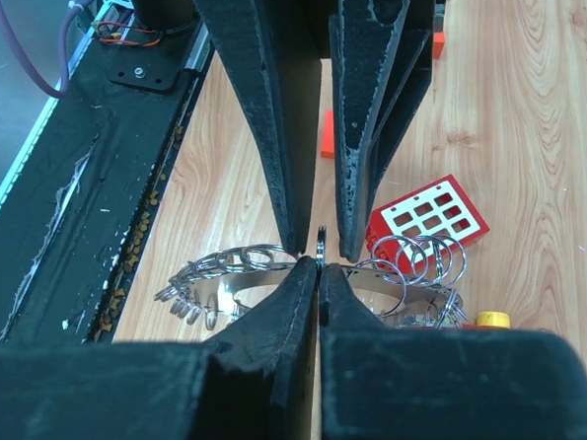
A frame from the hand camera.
1. What's nearer the camera in this picture, the spot at 461,6 or the spot at 398,188?
the spot at 398,188
2. In terms of distance from the camera, by what margin does the spot at 473,9 exceed the white grid seen at 426,217? (Unit: cm)
14.2 cm
3. I'd like the distance from the camera to the spot at 103,248. (Unit: cm)
40.0 cm
4. Could you work out the distance between the white grid seen at 426,217 and the spot at 398,188? (Unit: cm)
5.9 cm
5. Is the spot at 413,260 nearer the camera than the spot at 421,115 is? Yes or no?
yes
